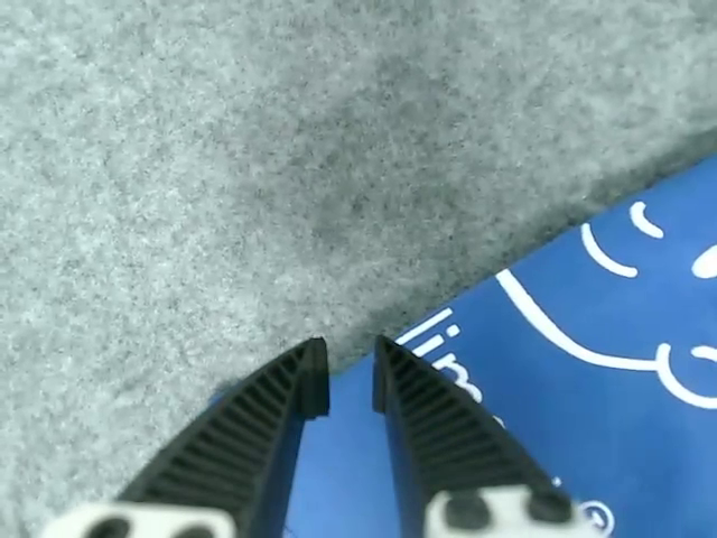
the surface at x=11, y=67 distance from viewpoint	17 cm
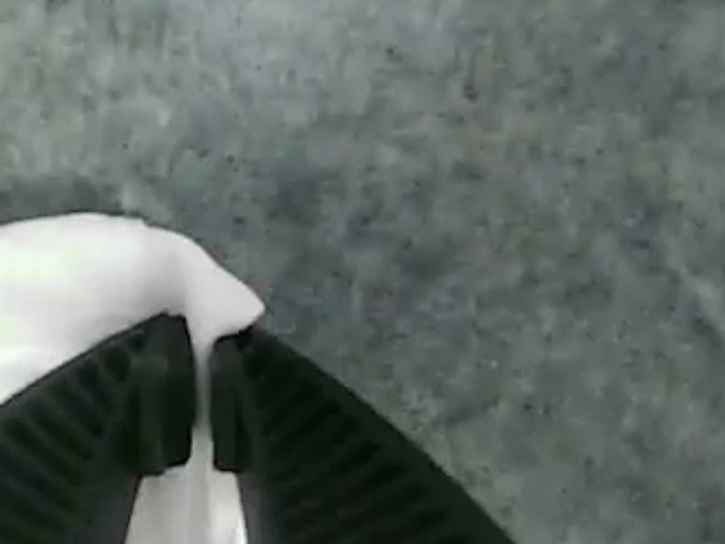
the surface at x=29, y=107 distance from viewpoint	11 cm
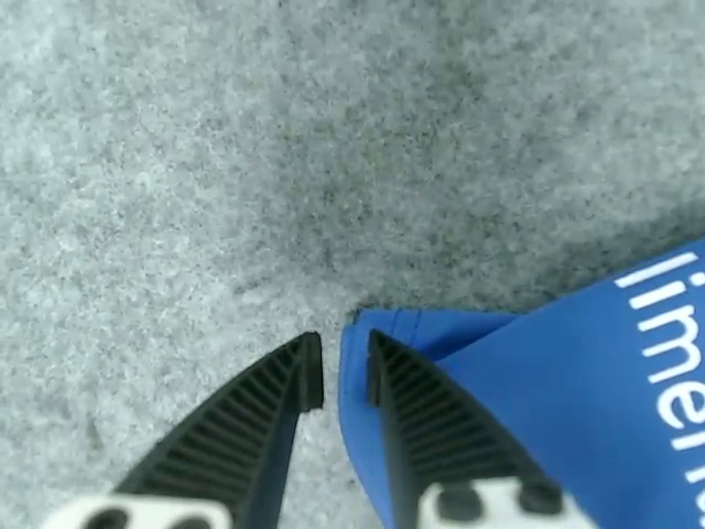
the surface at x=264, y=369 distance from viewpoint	11 cm
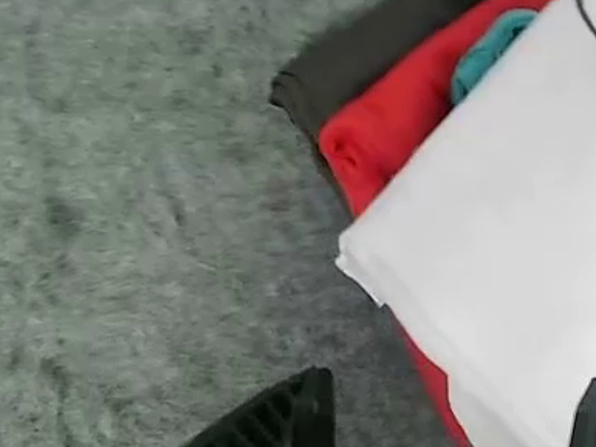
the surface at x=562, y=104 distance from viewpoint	18 cm
